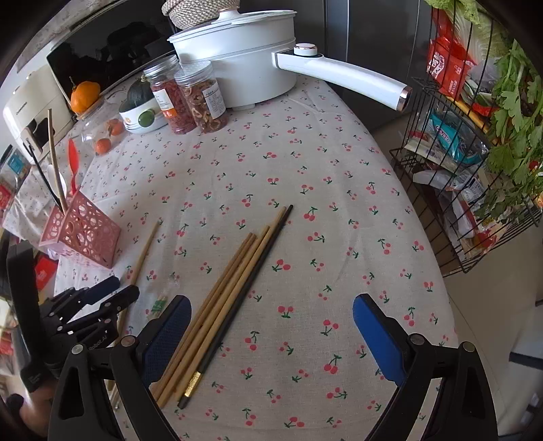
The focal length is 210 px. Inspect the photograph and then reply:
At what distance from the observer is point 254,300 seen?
19.0 centimetres

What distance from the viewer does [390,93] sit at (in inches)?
6.95

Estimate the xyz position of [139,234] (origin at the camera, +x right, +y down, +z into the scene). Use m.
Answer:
(-0.180, -0.006, 0.240)

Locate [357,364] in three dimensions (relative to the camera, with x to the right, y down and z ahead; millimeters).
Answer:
(74, 110, 149)

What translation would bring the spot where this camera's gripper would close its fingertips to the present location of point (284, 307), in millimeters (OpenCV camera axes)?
(9, 27, 55)

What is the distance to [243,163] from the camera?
0.268m

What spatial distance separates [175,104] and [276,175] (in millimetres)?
217

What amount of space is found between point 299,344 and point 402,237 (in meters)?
0.151

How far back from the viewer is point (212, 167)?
0.272 meters

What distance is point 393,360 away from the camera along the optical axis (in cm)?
6.4

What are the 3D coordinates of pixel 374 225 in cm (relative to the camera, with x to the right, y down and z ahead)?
(11.0, -1.5, 20.7)

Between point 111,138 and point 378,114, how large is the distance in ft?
2.812

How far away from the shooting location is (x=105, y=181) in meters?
0.297

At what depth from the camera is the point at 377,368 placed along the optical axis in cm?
14.3

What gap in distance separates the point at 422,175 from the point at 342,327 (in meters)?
0.334

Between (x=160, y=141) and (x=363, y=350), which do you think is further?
(x=160, y=141)

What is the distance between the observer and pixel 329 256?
20.0 centimetres

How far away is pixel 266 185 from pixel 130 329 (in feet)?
0.792

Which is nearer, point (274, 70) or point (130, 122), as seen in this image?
point (274, 70)

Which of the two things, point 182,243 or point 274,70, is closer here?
point 182,243

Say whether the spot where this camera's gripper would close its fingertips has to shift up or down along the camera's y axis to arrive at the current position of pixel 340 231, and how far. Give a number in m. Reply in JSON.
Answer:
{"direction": "up", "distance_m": 0.045}

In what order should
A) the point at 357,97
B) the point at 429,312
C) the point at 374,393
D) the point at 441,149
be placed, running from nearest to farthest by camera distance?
the point at 374,393 → the point at 429,312 → the point at 441,149 → the point at 357,97

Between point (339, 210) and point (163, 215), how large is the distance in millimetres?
219

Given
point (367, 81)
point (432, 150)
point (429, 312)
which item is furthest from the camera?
point (432, 150)

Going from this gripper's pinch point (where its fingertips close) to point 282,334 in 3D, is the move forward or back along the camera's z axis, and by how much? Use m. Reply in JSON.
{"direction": "forward", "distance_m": 0.044}

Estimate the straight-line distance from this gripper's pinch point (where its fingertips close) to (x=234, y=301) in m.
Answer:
0.073

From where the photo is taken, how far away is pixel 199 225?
23.4 cm
